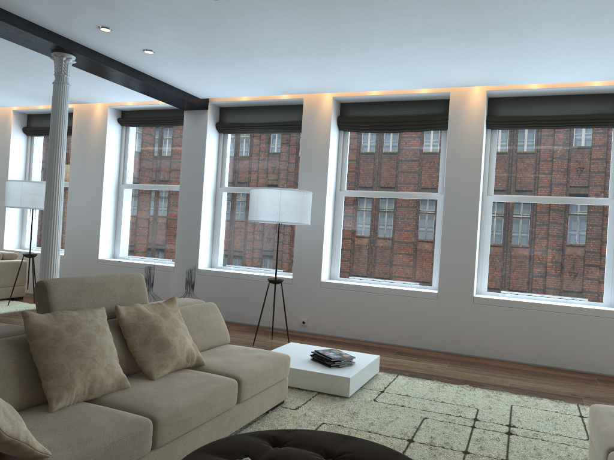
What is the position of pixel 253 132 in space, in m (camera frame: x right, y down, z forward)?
(-0.75, -1.37, 7.44)

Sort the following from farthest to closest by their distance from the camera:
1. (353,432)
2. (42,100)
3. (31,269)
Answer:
(31,269) > (42,100) > (353,432)

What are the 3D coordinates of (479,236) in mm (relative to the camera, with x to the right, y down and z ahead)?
(2023, 81, 6239)

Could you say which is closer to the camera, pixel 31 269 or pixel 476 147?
pixel 476 147

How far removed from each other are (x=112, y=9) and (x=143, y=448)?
11.5 ft

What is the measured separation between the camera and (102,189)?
8.08 metres

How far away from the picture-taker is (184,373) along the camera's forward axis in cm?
318

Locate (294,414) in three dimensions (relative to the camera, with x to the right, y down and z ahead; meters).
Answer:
(-0.09, 1.28, 3.68)

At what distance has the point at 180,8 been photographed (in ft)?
13.9

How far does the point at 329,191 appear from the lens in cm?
679

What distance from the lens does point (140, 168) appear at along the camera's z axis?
8.28 metres

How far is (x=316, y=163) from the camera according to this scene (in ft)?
22.2

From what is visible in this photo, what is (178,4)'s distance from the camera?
4.16m

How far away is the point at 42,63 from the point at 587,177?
6261 millimetres

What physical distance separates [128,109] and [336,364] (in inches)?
224

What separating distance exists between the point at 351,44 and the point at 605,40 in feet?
6.83

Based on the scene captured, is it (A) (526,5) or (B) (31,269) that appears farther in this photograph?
(B) (31,269)

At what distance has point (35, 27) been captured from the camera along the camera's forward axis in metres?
4.78

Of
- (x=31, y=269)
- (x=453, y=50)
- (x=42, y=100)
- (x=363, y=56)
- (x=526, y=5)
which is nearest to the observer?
(x=526, y=5)

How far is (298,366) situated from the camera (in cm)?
431

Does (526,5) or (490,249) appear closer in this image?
(526,5)

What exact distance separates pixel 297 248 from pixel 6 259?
14.6ft

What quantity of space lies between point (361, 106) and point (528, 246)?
267cm
